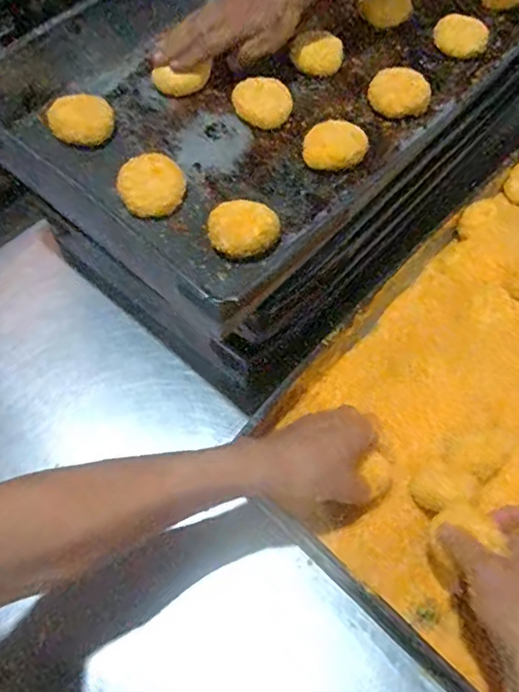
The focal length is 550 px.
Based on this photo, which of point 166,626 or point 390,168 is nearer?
point 166,626

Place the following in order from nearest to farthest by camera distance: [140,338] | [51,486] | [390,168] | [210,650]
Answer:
[51,486] → [210,650] → [390,168] → [140,338]

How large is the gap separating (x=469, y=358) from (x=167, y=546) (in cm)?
35.8

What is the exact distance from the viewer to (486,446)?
0.505 meters

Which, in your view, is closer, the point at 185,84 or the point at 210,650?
the point at 210,650

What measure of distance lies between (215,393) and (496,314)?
1.042ft

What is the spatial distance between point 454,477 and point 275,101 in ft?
1.385

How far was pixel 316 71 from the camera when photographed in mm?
628

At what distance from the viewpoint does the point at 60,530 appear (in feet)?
1.106

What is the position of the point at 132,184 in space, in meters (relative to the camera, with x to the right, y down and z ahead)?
(-0.119, -0.152, 0.512)

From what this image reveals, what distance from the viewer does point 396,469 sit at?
514 mm

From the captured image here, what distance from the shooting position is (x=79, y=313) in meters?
0.656

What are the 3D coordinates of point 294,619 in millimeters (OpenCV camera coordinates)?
(32, 247, 493)

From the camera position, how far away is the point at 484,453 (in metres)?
0.501

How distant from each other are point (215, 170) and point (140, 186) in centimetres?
8.8

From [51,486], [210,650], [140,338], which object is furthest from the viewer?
[140,338]

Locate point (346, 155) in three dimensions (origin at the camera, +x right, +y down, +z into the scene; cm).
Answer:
(8.7, -19.1, 54.7)

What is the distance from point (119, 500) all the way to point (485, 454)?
33.2cm

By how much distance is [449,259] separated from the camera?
62.6 centimetres

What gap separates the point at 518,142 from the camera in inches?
26.83

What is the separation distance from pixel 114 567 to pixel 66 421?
16.2cm

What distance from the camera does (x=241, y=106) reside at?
1.909 feet

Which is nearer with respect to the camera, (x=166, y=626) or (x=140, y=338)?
(x=166, y=626)
